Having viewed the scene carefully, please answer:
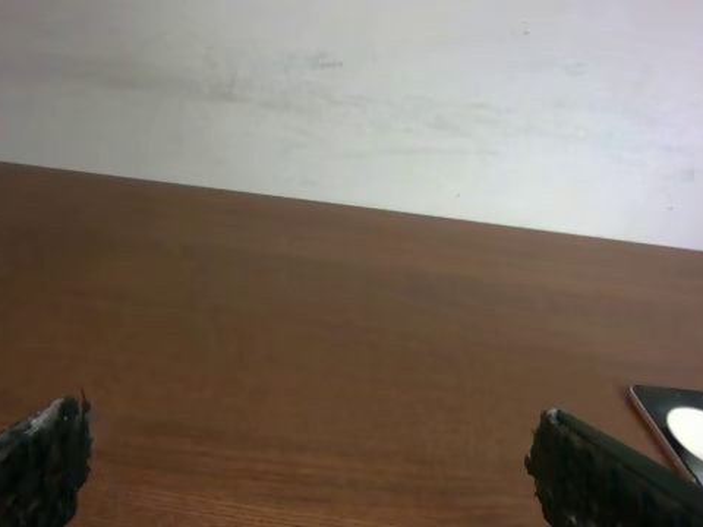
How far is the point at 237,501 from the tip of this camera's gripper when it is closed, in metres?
0.194

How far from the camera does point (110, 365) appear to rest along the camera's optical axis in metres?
0.325

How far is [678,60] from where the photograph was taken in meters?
0.535

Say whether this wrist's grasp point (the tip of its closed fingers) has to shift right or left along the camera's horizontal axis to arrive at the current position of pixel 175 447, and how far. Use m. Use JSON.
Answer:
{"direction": "left", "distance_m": 0.098}

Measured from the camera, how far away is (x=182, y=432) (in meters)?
0.286

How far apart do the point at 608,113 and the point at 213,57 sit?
1.504 feet

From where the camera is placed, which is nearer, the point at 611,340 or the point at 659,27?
the point at 611,340

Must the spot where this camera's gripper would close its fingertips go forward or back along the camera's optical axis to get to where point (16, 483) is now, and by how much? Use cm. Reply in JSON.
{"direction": "back", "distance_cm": 2.3}

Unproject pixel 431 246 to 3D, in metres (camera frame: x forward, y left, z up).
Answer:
(0.553, -0.090, 0.019)

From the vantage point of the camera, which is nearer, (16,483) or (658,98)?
(16,483)

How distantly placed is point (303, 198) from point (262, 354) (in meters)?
0.304

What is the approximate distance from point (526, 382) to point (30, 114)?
0.636m

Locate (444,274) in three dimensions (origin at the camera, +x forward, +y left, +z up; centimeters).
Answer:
(50.4, -9.6, -1.1)

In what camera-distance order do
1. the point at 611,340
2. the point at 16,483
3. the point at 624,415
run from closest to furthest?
the point at 16,483 → the point at 624,415 → the point at 611,340

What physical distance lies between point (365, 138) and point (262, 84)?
5.38 inches

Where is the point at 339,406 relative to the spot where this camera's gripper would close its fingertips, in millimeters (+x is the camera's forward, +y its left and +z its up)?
(231, 2, -64)

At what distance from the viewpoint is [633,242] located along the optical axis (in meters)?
0.642

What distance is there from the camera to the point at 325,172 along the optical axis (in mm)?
601

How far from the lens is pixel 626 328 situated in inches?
18.14

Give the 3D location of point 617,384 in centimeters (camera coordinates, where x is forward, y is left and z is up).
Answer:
(38.9, -21.0, -9.6)

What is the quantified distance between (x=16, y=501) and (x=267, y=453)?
0.225 meters

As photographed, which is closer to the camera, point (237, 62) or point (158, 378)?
point (158, 378)

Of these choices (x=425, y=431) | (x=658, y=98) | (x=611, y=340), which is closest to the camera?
(x=425, y=431)

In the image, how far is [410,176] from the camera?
60.3cm

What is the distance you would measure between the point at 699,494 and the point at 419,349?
0.327 m

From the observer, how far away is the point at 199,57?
53.6 centimetres

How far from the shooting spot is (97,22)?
1.697ft
